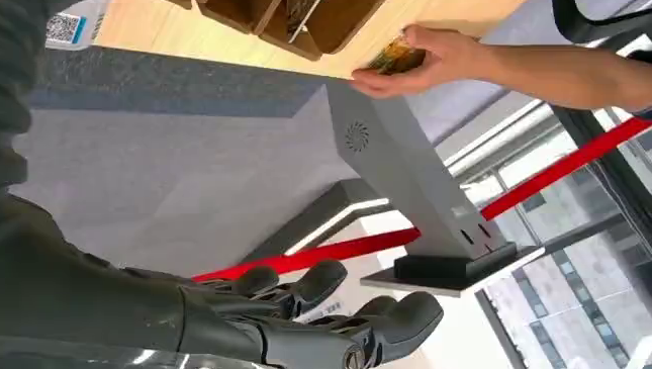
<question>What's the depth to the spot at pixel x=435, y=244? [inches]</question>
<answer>46.8 inches.</answer>
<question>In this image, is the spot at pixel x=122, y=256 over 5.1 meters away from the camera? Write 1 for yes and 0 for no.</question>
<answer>0</answer>
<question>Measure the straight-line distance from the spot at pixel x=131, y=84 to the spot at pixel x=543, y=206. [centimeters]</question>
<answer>355.4 centimeters.</answer>
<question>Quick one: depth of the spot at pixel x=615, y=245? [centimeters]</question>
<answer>356.7 centimeters.</answer>
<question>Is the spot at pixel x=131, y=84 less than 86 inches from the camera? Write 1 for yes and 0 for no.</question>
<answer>1</answer>
